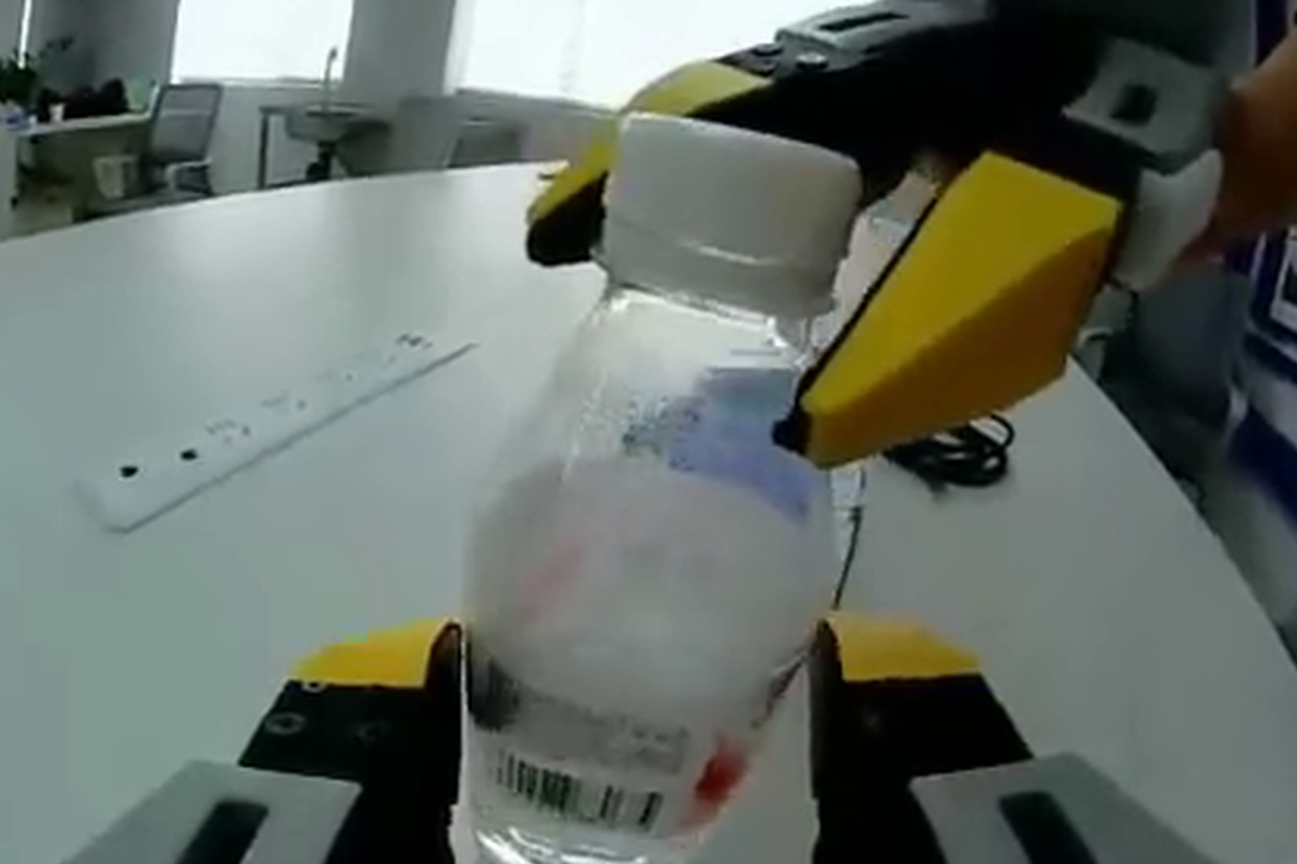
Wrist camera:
[request] How should the bottle at x=634, y=594 be displaced, using the camera's left/right, up/down and forward/back directions, so that it sits where the white cap at x=718, y=213 is?
a) right: 0.9 centimeters, up: 4.3 centimeters, back: 0.4 centimeters
b) right: 0.9 centimeters, down: 4.3 centimeters, back: 0.4 centimeters
[reply] a
[request] With the gripper camera view in mind, would the white cap at x=718, y=213 be narrower than 4 centimeters?
a) Yes
b) No
[reply] a
